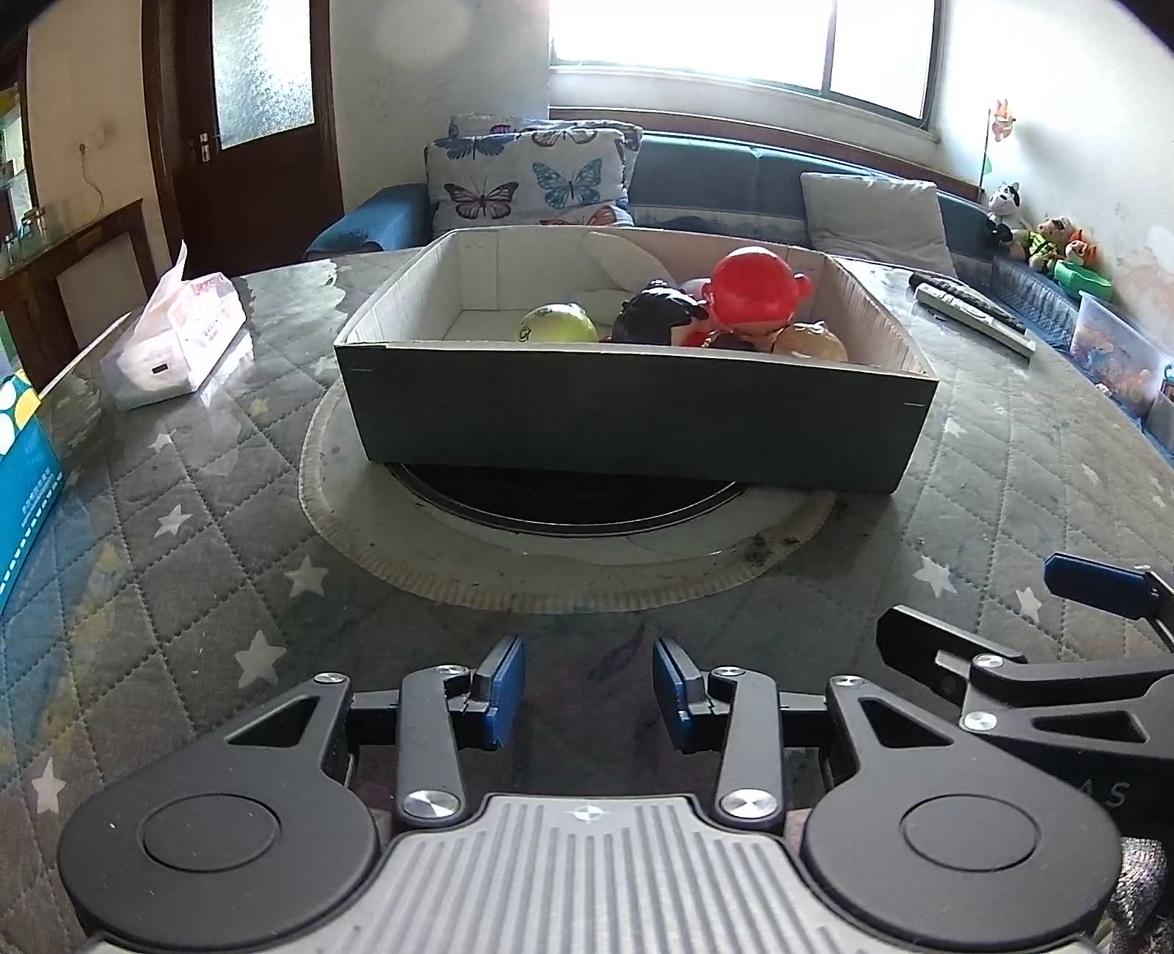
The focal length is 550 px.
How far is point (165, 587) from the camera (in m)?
0.192
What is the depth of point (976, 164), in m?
1.696
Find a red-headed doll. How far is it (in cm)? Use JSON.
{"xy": [756, 287], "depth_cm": 24.4}
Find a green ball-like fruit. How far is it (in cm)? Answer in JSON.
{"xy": [558, 323], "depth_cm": 26.6}
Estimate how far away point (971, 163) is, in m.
1.727
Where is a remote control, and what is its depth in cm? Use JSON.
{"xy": [969, 309], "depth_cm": 46.4}
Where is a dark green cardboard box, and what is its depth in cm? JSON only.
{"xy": [632, 419], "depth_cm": 22.8}
